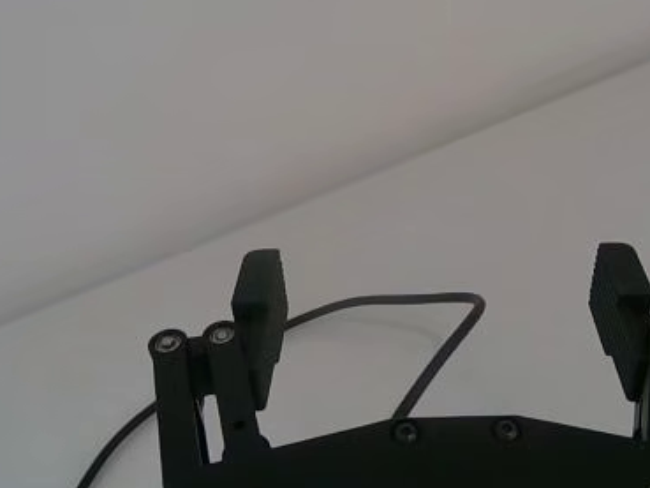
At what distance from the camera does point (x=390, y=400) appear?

about 38.3 centimetres

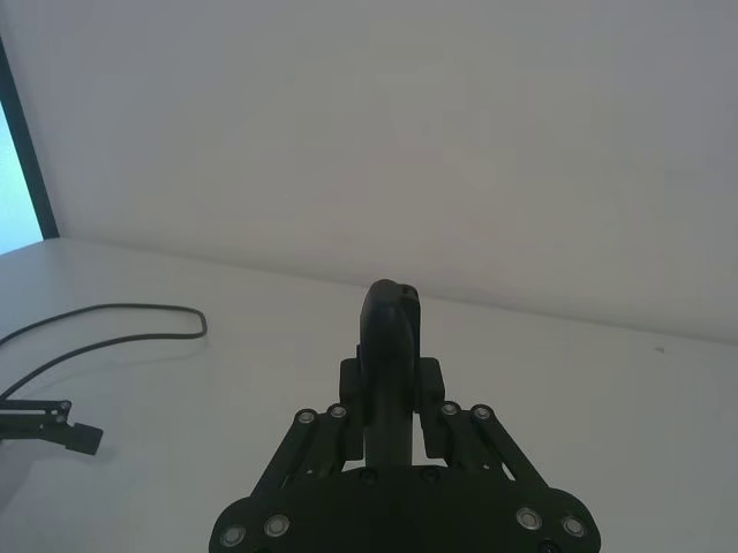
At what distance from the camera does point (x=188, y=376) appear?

about 41.3 centimetres

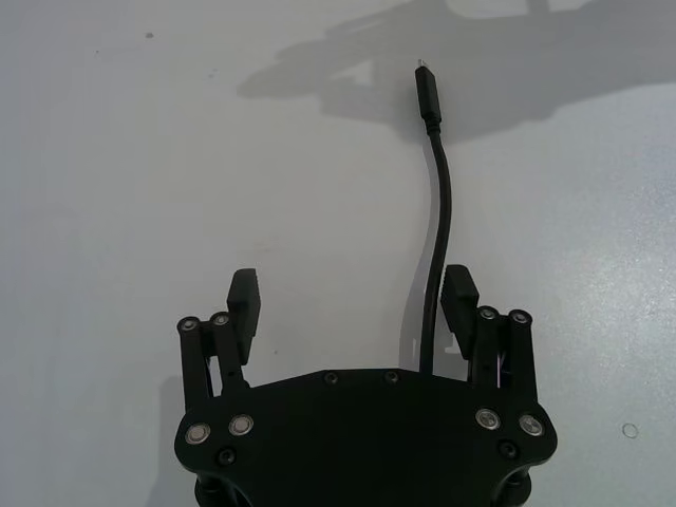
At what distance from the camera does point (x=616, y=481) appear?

about 16.3 centimetres

